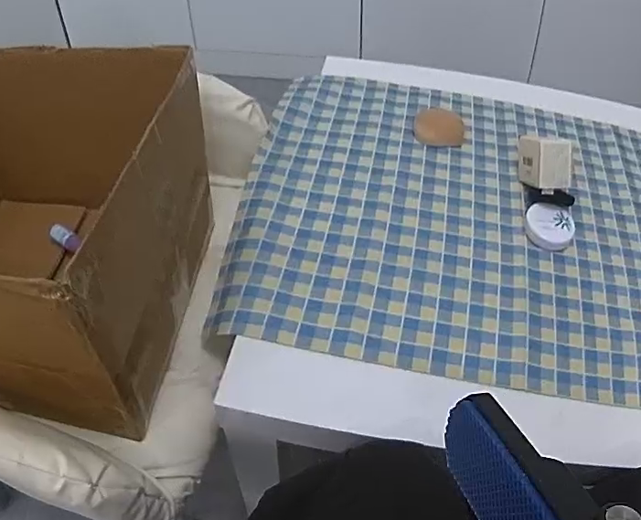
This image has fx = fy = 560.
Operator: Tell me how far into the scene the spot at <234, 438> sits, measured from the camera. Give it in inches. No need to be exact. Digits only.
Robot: 19
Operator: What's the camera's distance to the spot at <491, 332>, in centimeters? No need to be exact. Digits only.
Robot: 49
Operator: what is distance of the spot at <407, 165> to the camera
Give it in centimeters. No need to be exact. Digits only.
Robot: 63
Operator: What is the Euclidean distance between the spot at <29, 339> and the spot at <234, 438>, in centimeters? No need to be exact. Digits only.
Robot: 22
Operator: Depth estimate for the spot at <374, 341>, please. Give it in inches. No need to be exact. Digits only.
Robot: 19
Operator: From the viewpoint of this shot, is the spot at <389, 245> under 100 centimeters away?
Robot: Yes
